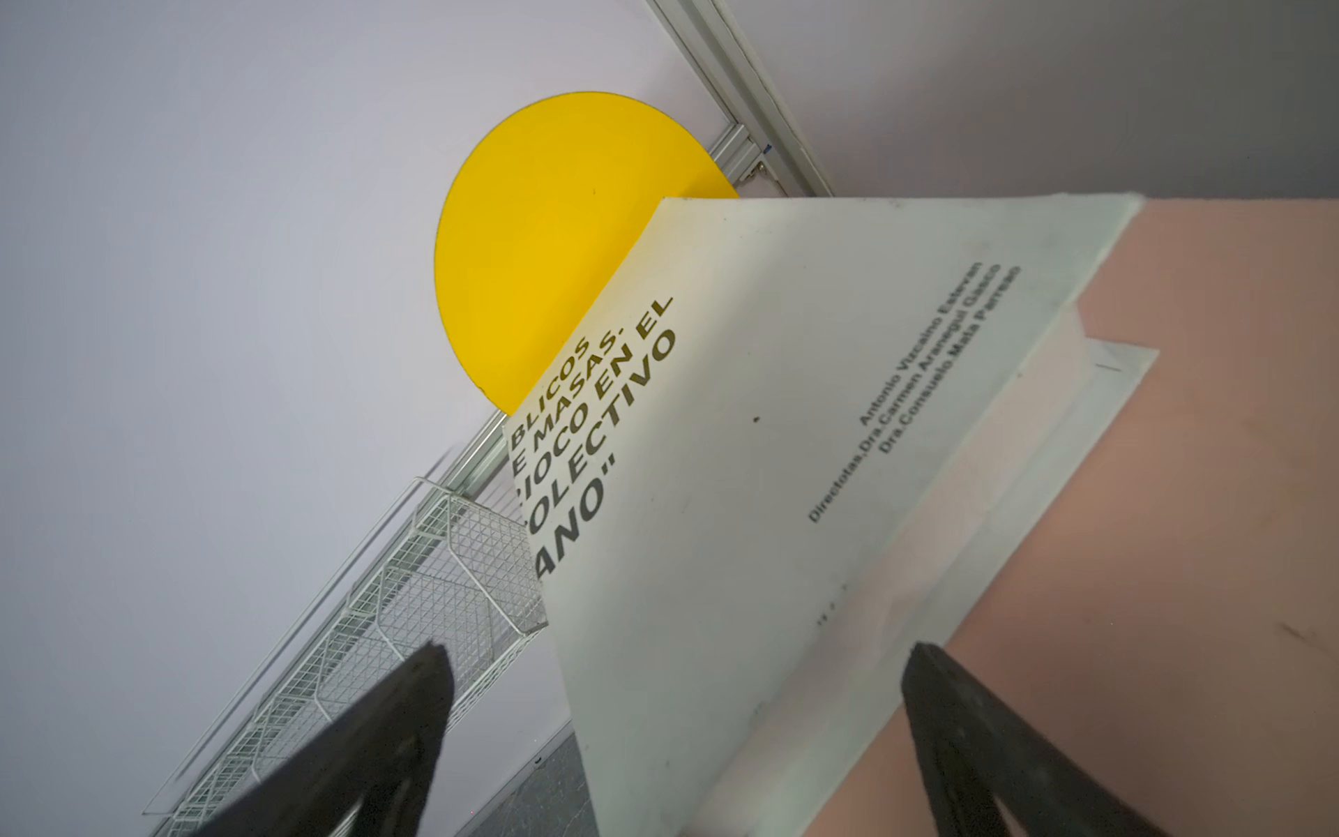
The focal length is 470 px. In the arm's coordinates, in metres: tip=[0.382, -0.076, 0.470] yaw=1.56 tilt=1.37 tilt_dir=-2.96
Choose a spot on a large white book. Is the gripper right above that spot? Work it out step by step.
Large white book: at (816, 379)
Spot straight below the gripper: (719, 691)
Error right in the image ~ 0.043 m
Error up in the image ~ 0.060 m
Image right, in the arm's axes = (cos(yaw), sin(yaw)) = (cos(1.56), sin(1.56)) = (0.011, 1.000)
Image up, in the arm's axes = (-sin(yaw), cos(yaw)) = (-1.000, 0.011)
Move = error right * image right + error up * image up = 0.043 * (0.011, 1.000) + 0.060 * (-1.000, 0.011) = (-0.060, 0.044) m
Goal = tip + move = (0.382, -0.076) + (-0.060, 0.044) = (0.322, -0.032) m
Length of the move = sqrt((-0.060)**2 + 0.044**2) = 0.074 m
Lined up (within 0.02 m)? 0.074 >= 0.02, so no
